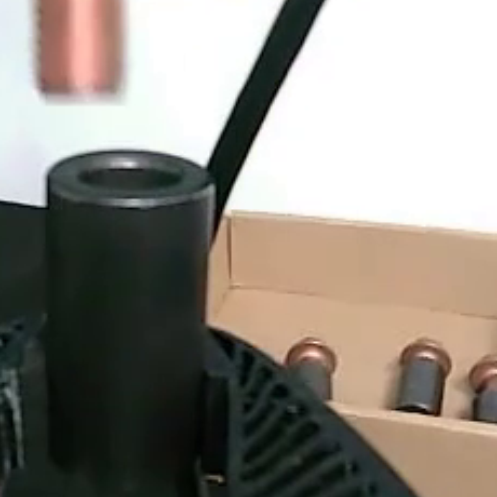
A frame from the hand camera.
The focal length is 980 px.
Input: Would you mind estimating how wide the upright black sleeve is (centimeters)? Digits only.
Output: 2.0
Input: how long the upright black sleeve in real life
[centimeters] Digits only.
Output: 4.3
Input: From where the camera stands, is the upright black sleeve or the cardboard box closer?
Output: upright black sleeve
